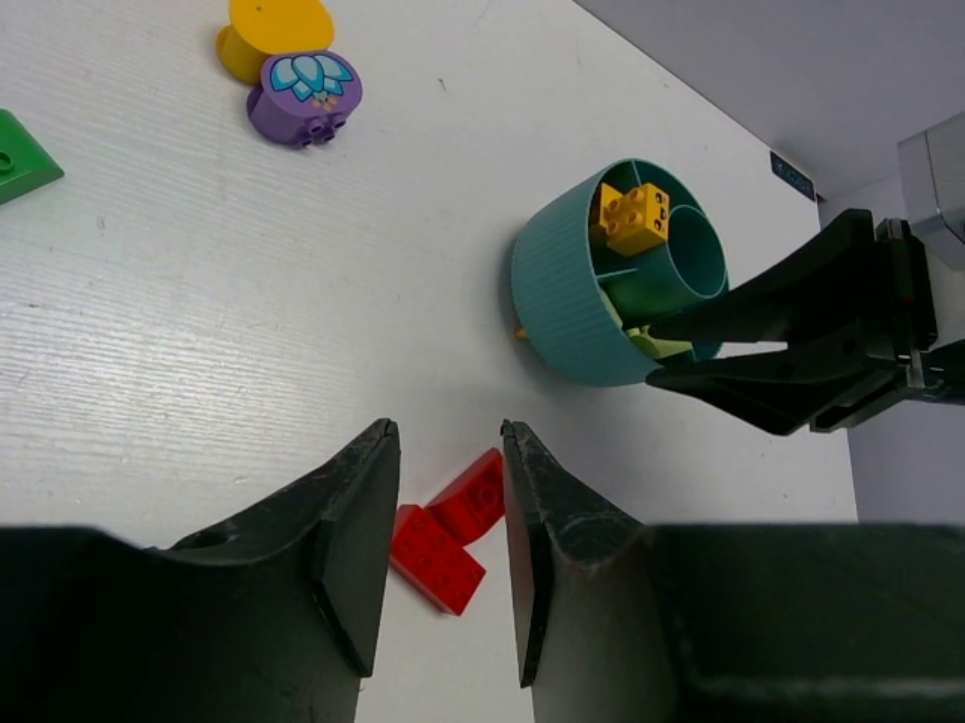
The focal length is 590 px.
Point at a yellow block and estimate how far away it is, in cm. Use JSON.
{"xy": [266, 29], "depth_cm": 32.9}
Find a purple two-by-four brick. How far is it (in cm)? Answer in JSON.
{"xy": [306, 97], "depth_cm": 33.5}
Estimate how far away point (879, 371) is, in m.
0.23
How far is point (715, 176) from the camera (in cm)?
64.6
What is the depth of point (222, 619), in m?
0.06
